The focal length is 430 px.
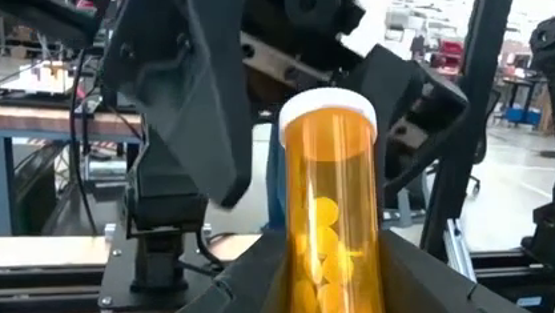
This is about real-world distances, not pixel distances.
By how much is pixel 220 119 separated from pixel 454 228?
1.671ft

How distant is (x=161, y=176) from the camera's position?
0.48 m

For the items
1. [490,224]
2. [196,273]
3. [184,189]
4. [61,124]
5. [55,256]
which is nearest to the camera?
[184,189]

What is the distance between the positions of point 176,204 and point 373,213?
0.40m

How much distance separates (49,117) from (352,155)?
1.44 meters

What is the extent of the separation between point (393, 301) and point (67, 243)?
2.008 feet

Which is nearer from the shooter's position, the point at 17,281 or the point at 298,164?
the point at 298,164

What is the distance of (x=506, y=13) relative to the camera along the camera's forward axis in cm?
48.4

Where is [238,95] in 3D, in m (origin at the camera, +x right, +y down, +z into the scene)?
(-0.010, -0.016, 0.119)

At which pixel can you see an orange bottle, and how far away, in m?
(330, 232), 0.095 m

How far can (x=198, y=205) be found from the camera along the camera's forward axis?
0.48 metres

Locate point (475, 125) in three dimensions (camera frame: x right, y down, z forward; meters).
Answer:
(0.242, -0.037, 0.515)

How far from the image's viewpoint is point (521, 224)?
2875 millimetres

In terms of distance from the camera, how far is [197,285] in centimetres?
50.0

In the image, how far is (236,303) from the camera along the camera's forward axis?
66mm

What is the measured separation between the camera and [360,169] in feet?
0.34

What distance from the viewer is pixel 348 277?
9.0cm

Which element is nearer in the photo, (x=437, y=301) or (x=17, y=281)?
(x=437, y=301)
